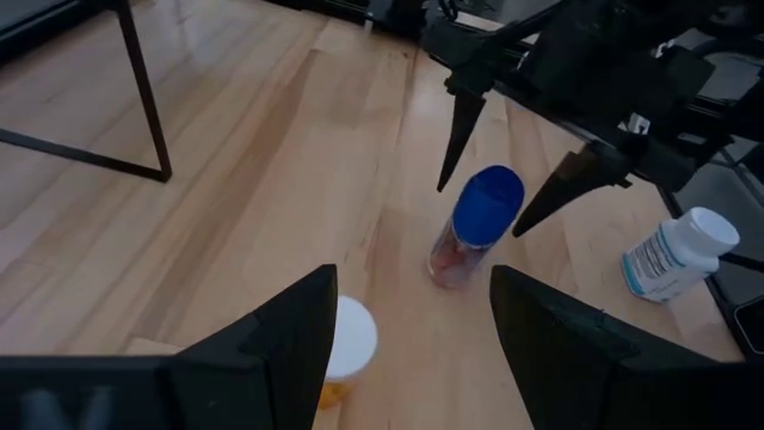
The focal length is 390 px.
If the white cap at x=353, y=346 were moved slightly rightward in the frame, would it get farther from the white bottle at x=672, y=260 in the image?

no

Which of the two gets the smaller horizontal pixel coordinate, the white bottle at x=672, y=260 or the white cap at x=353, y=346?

the white cap

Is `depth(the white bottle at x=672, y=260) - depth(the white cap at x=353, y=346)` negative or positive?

positive

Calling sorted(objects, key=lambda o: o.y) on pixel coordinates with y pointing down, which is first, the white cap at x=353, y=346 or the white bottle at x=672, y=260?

the white bottle

